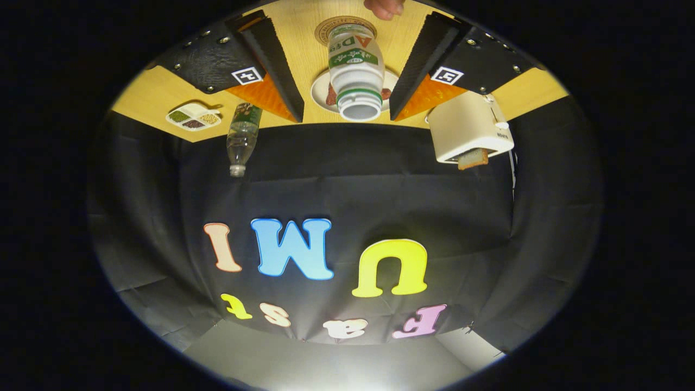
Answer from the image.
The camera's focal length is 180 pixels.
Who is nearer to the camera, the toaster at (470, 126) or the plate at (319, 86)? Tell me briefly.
The toaster is in front.

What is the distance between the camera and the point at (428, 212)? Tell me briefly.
57cm from the camera.

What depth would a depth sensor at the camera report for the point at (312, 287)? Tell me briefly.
It's 62cm away.

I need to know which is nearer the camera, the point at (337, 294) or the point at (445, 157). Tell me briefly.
The point at (445, 157) is nearer the lens.

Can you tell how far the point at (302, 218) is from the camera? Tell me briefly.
It's roughly 62cm from the lens.

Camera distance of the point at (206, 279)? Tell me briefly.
I'd estimate 68cm.

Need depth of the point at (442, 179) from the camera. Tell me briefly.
That's 57cm.

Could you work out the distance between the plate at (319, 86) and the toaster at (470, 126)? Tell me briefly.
29cm or so.

